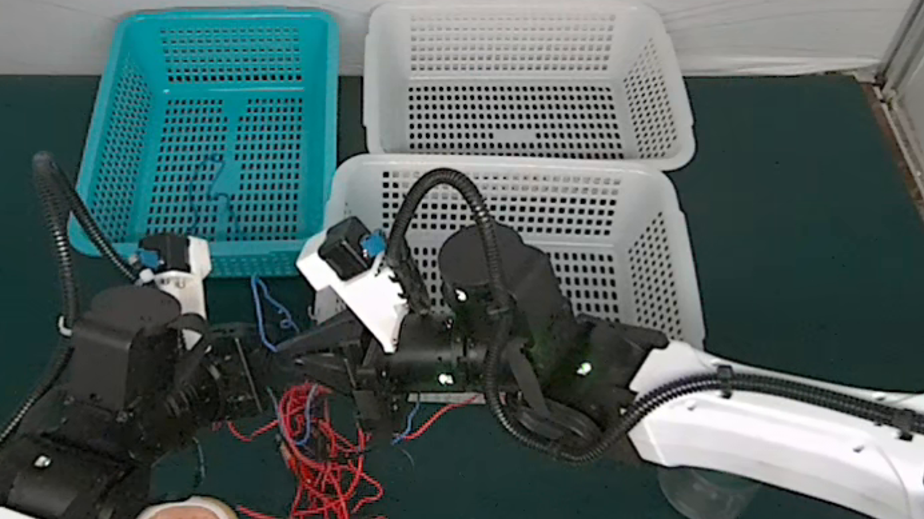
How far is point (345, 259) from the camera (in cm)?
65.7
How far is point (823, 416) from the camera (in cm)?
52.4
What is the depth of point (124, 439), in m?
0.610
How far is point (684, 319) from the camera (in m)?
0.912
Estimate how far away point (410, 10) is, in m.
1.188
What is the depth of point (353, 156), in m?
0.996
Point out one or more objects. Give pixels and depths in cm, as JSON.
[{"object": "white basket", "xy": [584, 82], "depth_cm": 123.3}, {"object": "blue cable in basket", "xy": [243, 182], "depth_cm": 113.4}]
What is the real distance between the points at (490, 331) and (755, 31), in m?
0.720
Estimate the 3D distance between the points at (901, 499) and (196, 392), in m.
0.444
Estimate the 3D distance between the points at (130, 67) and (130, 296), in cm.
56.3
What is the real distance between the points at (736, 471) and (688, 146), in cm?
51.1
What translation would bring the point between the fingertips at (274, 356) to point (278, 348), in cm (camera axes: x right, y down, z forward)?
0.4, -0.8, -1.0
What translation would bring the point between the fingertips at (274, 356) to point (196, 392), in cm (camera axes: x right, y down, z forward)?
-4.9, 1.6, -4.9
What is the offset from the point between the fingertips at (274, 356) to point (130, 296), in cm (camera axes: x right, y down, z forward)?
-8.2, -5.9, -10.1
